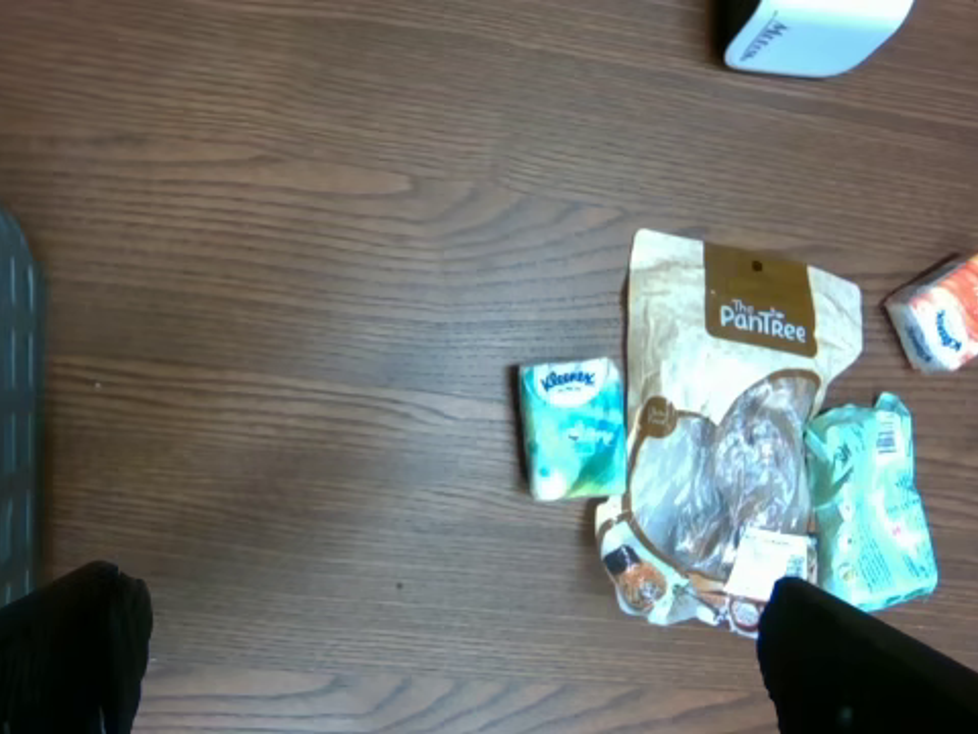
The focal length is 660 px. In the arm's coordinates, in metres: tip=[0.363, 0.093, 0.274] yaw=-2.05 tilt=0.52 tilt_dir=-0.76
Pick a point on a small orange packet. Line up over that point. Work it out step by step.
Small orange packet: at (960, 308)
Spot straight below the gripper: (367, 450)
Offset right in the image: about 0.358 m
Offset up in the image: about 0.087 m
Image right, in the arm's axes = (cos(yaw), sin(yaw)) = (cos(-2.05), sin(-2.05)) = (-0.461, -0.887)
Image up, in the arm's axes = (-sin(yaw), cos(yaw)) = (0.887, -0.461)
Move = offset right * image right + offset up * image up = 0.358 * (-0.461, -0.887) + 0.087 * (0.887, -0.461) = (-0.088, -0.358) m
Goal = tip + move = (0.363, 0.093) + (-0.088, -0.358) = (0.275, -0.265) m
Length of the move = sqrt((-0.088)^2 + (-0.358)^2) = 0.369 m
Lined up before the move (within 0.02 m)? 0.369 >= 0.02, so no
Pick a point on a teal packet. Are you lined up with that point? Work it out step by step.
Teal packet: at (868, 506)
Spot straight below the gripper: (367, 450)
Offset right in the image: about 0.297 m
Offset up in the image: about -0.033 m
Image right, in the arm's axes = (cos(yaw), sin(yaw)) = (cos(-2.05), sin(-2.05)) = (-0.461, -0.887)
Image up, in the arm's axes = (-sin(yaw), cos(yaw)) = (0.887, -0.461)
Move = offset right * image right + offset up * image up = 0.297 * (-0.461, -0.887) + (-0.033) * (0.887, -0.461) = (-0.166, -0.248) m
Goal = tip + move = (0.363, 0.093) + (-0.166, -0.248) = (0.197, -0.155) m
Length of the move = sqrt((-0.166)^2 + (-0.248)^2) = 0.298 m
Lined up (within 0.02 m)? 0.298 >= 0.02, so no
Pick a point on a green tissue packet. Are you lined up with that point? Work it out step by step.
Green tissue packet: at (569, 427)
Spot straight below the gripper: (367, 450)
Offset right in the image: about 0.107 m
Offset up in the image: about 0.015 m
Image right, in the arm's axes = (cos(yaw), sin(yaw)) = (cos(-2.05), sin(-2.05)) = (-0.461, -0.887)
Image up, in the arm's axes = (-sin(yaw), cos(yaw)) = (0.887, -0.461)
Move = offset right * image right + offset up * image up = 0.107 * (-0.461, -0.887) + 0.015 * (0.887, -0.461) = (-0.036, -0.102) m
Goal = tip + move = (0.363, 0.093) + (-0.036, -0.102) = (0.327, -0.009) m
Length of the move = sqrt((-0.036)^2 + (-0.102)^2) = 0.108 m
Lined up (within 0.02 m)? 0.108 >= 0.02, so no
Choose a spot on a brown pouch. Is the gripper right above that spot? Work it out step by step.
Brown pouch: at (746, 388)
Spot straight below the gripper: (367, 450)
Offset right in the image: about 0.212 m
Offset up in the image: about 0.037 m
Image right, in the arm's axes = (cos(yaw), sin(yaw)) = (cos(-2.05), sin(-2.05)) = (-0.461, -0.887)
Image up, in the arm's axes = (-sin(yaw), cos(yaw)) = (0.887, -0.461)
Move = offset right * image right + offset up * image up = 0.212 * (-0.461, -0.887) + 0.037 * (0.887, -0.461) = (-0.065, -0.205) m
Goal = tip + move = (0.363, 0.093) + (-0.065, -0.205) = (0.298, -0.112) m
Length of the move = sqrt((-0.065)^2 + (-0.205)^2) = 0.215 m
Lined up (within 0.02 m)? 0.215 >= 0.02, so no
